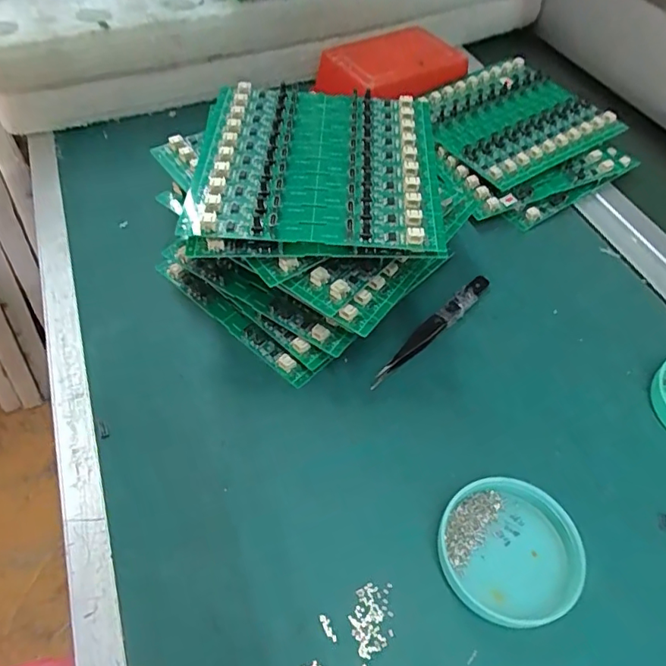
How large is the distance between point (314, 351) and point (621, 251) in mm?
249

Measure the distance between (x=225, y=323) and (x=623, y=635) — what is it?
0.261 m

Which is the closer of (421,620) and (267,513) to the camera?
(421,620)

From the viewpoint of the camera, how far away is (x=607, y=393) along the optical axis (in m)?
0.319

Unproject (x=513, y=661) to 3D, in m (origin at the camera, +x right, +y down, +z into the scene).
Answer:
(0.078, 0.142, 0.233)

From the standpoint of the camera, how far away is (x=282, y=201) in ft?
0.939

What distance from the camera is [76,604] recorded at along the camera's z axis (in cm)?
23.6

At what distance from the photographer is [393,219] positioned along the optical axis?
0.931 ft

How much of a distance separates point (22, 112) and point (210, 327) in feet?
0.933

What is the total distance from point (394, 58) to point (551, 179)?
18.4 centimetres

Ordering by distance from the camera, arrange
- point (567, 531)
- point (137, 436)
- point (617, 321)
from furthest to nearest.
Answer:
1. point (617, 321)
2. point (137, 436)
3. point (567, 531)

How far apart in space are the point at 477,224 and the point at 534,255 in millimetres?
47

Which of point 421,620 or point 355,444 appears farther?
point 355,444

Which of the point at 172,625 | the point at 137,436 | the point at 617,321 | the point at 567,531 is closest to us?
the point at 172,625

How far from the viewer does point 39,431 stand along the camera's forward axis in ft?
3.759

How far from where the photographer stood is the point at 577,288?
1.232 ft

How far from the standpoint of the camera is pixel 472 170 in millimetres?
419

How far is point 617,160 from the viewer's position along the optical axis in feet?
1.446

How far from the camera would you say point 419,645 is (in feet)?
0.770

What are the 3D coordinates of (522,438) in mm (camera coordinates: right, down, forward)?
(104, 58, 295)

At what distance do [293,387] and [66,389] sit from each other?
5.04 inches

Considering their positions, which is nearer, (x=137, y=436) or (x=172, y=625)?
(x=172, y=625)

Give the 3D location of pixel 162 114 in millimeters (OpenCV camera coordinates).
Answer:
(-157, -202, 496)
